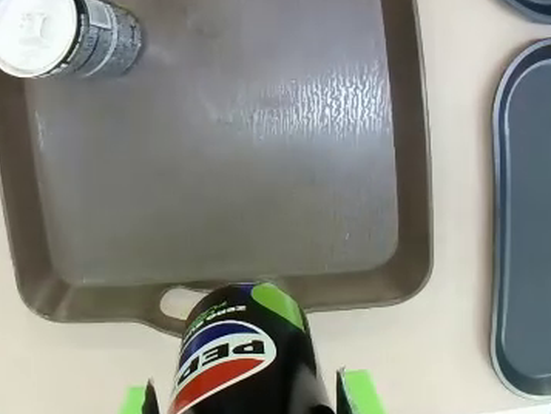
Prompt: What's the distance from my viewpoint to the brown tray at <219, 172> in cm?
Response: 37.1

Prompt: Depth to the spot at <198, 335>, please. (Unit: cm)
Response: 16.6

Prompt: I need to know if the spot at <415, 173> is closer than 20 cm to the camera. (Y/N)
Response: N.

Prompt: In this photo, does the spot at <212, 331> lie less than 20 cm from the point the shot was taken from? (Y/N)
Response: Y.

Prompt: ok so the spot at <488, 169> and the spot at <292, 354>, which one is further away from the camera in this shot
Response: spot at <488, 169>

